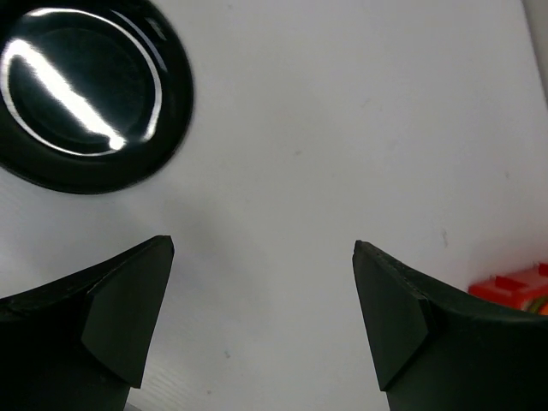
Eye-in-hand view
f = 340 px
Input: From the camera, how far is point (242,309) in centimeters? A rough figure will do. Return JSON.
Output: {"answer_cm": 33}
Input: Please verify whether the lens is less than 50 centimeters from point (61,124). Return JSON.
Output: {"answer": true}
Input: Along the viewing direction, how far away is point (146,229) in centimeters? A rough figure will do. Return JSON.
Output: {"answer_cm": 28}
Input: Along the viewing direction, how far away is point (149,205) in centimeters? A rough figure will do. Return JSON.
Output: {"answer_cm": 27}
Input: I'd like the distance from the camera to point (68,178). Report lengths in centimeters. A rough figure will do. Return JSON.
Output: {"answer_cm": 23}
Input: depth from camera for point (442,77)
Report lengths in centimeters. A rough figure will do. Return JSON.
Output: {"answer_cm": 42}
